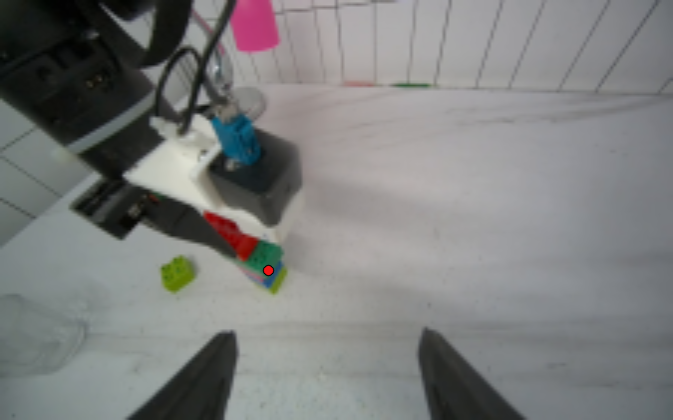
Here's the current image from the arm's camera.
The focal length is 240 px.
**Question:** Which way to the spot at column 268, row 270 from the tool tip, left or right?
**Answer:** left

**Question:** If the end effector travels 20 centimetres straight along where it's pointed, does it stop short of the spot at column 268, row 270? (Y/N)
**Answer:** N

